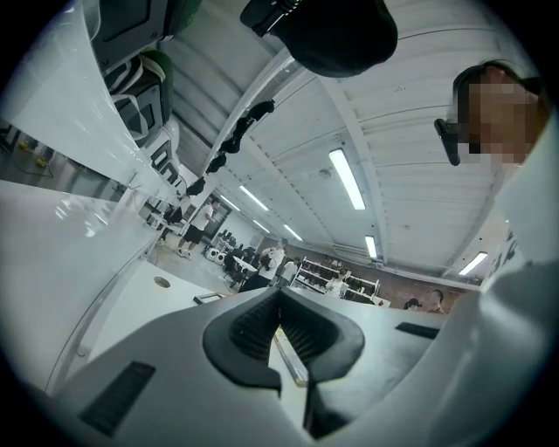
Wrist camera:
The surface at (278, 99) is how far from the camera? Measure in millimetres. about 1481 millimetres
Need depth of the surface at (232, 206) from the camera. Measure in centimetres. about 446.1 centimetres
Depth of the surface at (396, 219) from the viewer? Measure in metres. about 2.194 metres
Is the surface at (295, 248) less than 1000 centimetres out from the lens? yes
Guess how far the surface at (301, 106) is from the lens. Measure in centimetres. about 144.9 centimetres
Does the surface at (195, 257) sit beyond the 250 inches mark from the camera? no
